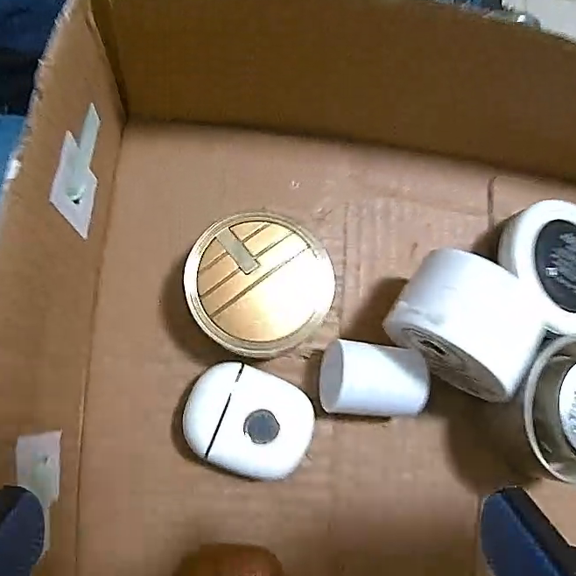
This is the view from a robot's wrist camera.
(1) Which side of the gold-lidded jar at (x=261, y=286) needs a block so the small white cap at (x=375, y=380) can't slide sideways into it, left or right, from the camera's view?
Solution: Right.
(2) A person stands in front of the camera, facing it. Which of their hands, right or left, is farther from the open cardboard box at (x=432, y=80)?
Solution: Right.
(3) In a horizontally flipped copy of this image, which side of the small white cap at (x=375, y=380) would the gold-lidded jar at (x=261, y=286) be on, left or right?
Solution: Right.
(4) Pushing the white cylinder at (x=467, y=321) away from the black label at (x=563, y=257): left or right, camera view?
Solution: Left.
